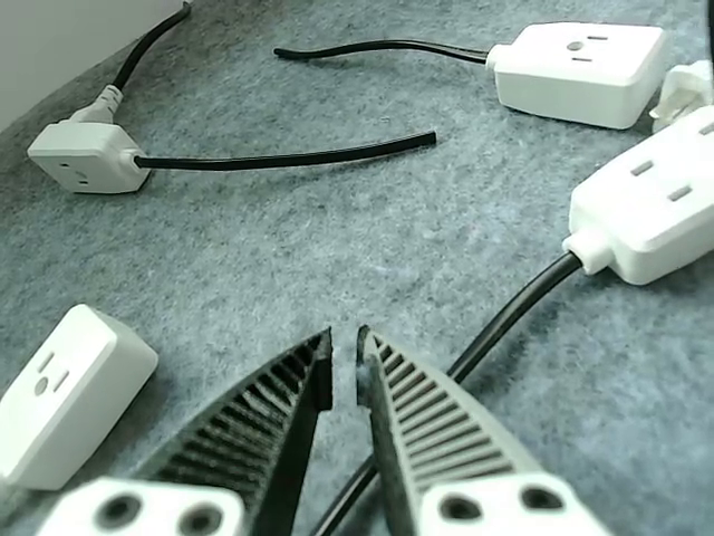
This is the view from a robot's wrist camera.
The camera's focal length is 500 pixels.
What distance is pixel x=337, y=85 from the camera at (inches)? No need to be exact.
9 inches, roughly.
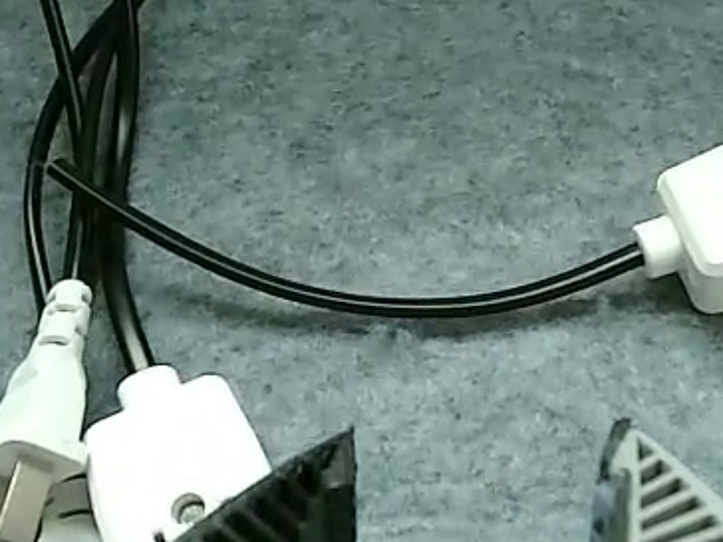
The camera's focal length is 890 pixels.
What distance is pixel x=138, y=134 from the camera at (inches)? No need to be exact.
9 inches, roughly.
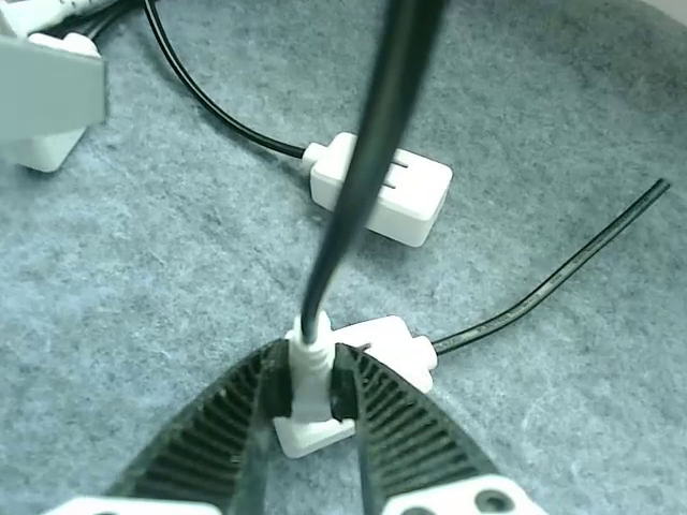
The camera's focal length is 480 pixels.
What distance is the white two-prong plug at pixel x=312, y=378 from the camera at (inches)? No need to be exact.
5 inches, roughly.
